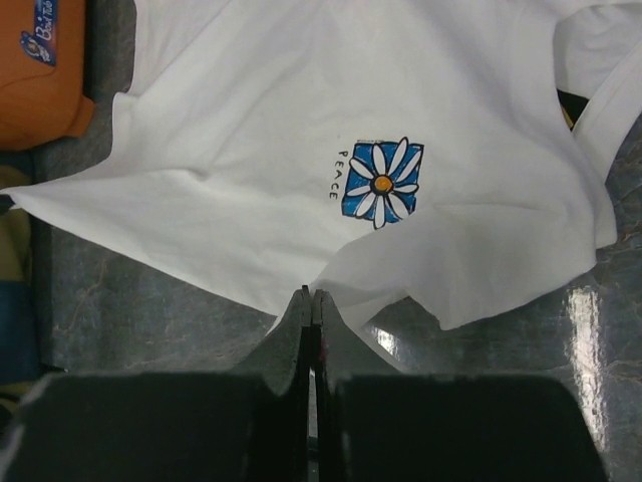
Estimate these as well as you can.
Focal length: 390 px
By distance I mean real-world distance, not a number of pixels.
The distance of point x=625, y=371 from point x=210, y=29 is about 531 mm.
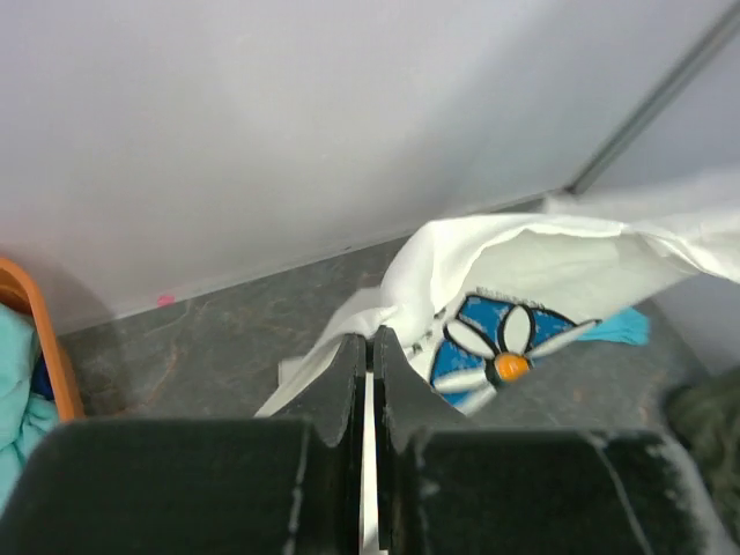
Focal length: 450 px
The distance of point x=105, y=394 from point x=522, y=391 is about 534 mm.
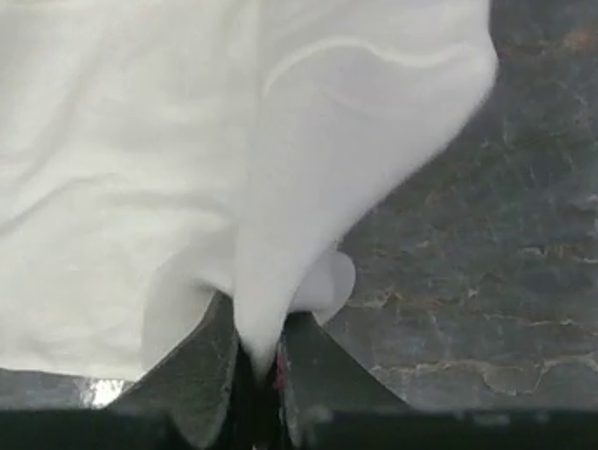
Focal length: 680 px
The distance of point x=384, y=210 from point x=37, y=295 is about 213 mm.
